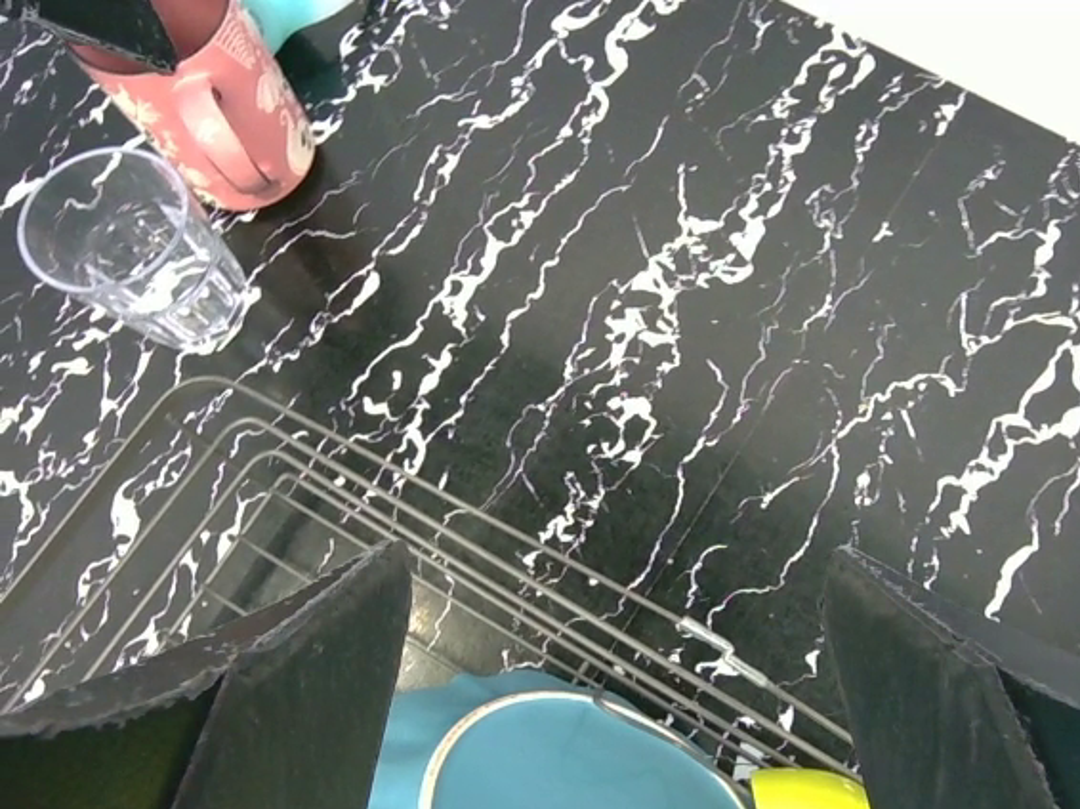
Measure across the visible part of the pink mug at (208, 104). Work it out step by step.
Real size ≈ 7.9 cm
Opposite edges: (149, 138), (277, 65)
Apparent size = sqrt((277 - 149)^2 + (138 - 65)^2) = 147 px
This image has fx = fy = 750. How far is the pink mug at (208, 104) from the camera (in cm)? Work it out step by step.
Depth = focal length * real size / apparent size = 750 * 7.9 / 147 = 40.3 cm
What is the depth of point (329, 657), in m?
0.109
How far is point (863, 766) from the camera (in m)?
0.123
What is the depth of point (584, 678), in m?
0.390
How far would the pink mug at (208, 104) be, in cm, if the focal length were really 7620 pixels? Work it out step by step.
Depth = focal length * real size / apparent size = 7620 * 7.9 / 147 = 409.5 cm
